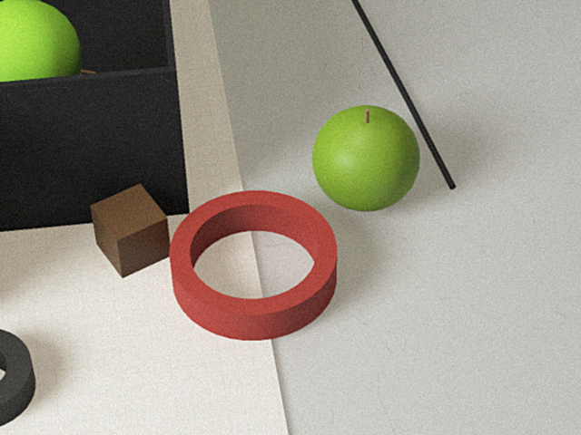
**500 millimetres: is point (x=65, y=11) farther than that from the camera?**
Yep

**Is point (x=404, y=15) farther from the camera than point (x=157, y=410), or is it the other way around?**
Point (x=404, y=15)

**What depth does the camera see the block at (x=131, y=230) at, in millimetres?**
Approx. 950 millimetres

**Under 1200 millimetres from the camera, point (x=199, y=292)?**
Yep

